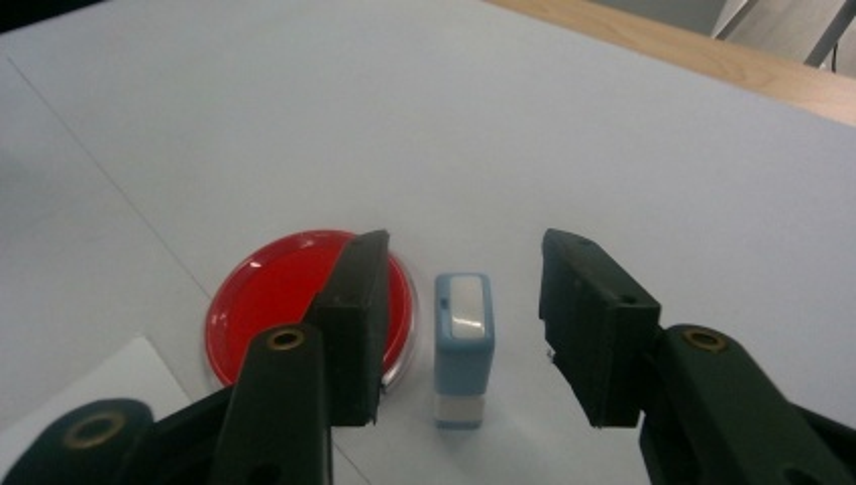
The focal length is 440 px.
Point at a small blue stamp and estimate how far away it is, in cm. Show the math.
Pixel: (463, 350)
Endpoints: (435, 351), (493, 351)
Size in the image = 493 - 435 = 58 px
Physical size: about 1.4 cm
Distance from the camera = focal length * physical size / size in the image = 440 * 1.4 / 58 = 10.6 cm
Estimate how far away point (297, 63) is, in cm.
30.3
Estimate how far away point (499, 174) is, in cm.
22.3
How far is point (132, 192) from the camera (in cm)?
22.7
